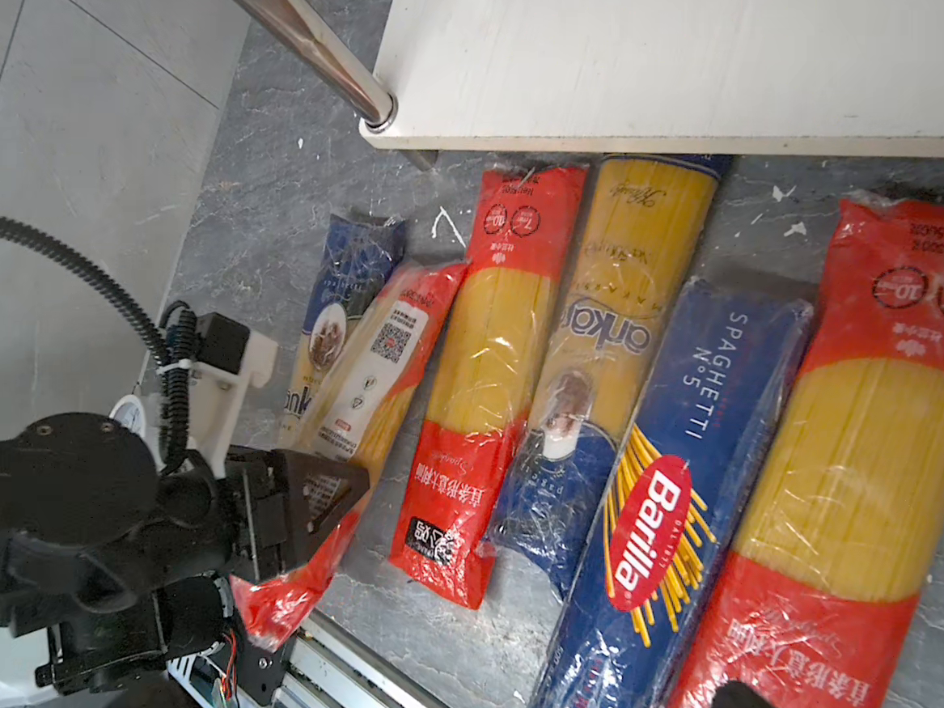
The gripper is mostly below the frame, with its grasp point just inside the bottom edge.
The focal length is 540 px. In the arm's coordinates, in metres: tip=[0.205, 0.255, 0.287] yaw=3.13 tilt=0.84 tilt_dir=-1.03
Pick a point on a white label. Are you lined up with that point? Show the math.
White label: pixel (377, 369)
Where the gripper would land, going straight down: (656, 580)
Gap right in the picture ~ -0.185 m
Gap up in the picture ~ 0.133 m
Picture right, in the arm's axes = (cos(yaw), sin(yaw)) = (cos(3.13), sin(3.13)) = (-1.000, 0.012)
Picture up, in the arm's axes = (-sin(yaw), cos(yaw)) = (-0.012, -1.000)
Move = gap right * picture right + gap up * picture up = -0.185 * (-1.000, 0.012) + 0.133 * (-0.012, -1.000) = (0.183, -0.135) m
Target = tip + move = (0.205, 0.255) + (0.183, -0.135) = (0.388, 0.120) m
Length of the move = sqrt(0.183**2 + (-0.135)**2) = 0.227 m
Lined up (within 0.02 m)? 0.227 >= 0.02, so no
